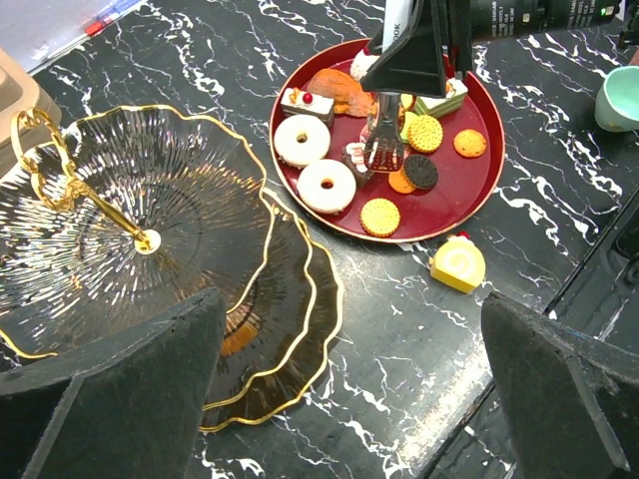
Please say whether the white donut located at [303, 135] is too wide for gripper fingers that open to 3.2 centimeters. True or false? True
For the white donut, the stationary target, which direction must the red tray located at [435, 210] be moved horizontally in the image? Left
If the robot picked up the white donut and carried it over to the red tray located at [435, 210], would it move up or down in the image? Down
